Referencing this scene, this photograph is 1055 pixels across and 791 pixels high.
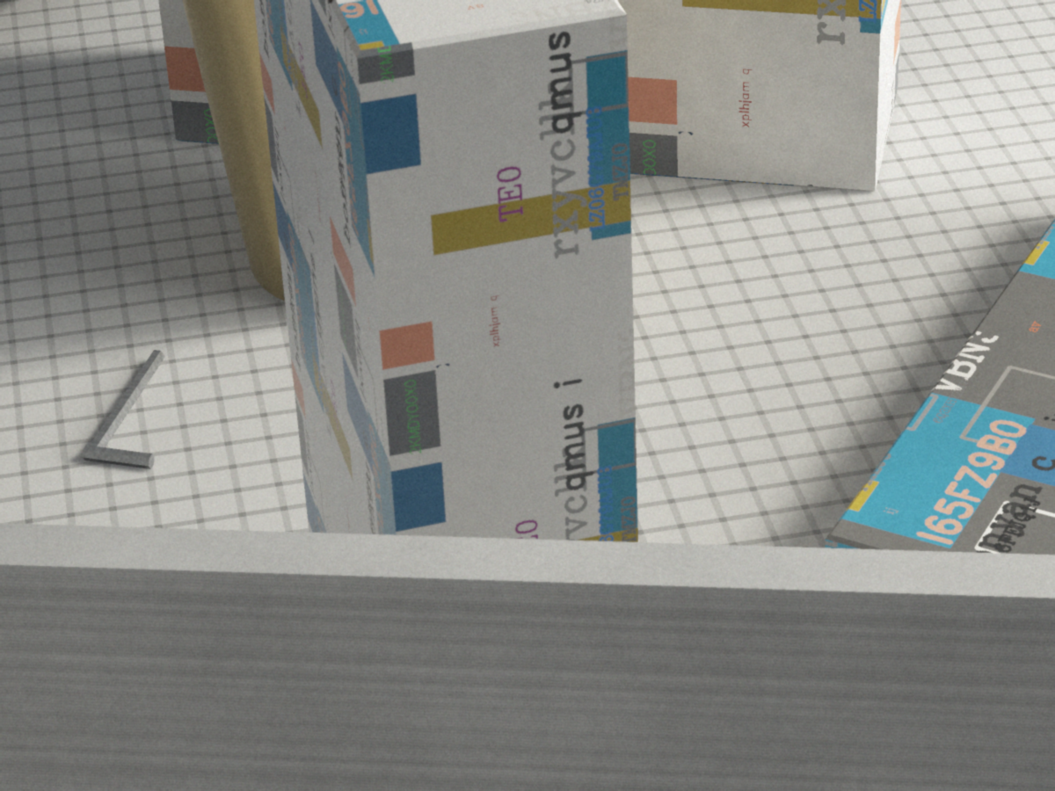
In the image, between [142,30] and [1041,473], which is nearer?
[1041,473]

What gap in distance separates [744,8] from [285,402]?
153mm

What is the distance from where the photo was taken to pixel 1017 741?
0.421 m

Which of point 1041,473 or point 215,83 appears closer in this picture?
point 1041,473

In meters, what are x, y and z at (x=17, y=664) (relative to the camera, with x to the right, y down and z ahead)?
(-0.076, 0.040, 0.432)

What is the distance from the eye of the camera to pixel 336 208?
459 millimetres

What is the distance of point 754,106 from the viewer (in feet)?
2.377

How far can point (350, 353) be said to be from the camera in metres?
0.474

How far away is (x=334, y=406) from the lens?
50.5 centimetres

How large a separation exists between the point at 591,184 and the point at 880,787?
10.0 cm

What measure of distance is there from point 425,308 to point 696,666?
0.069 metres

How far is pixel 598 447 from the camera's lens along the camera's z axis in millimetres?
462

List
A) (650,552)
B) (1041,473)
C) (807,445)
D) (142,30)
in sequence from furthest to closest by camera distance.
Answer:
(142,30)
(807,445)
(1041,473)
(650,552)

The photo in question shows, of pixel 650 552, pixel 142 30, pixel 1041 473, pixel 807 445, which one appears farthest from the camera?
pixel 142 30

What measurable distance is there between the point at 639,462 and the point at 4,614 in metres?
0.237

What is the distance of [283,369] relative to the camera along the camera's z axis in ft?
2.218

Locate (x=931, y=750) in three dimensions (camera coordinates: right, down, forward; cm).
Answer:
(5.9, 5.2, 42.4)

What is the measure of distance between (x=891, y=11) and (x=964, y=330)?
9.9 centimetres

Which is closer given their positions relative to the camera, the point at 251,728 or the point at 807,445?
the point at 251,728

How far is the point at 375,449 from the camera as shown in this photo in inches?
18.32

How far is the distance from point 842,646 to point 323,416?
13.9 cm

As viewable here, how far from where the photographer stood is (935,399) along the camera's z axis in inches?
23.16

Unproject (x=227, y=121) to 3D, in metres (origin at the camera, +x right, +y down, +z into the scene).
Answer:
(-0.070, -0.064, 0.673)
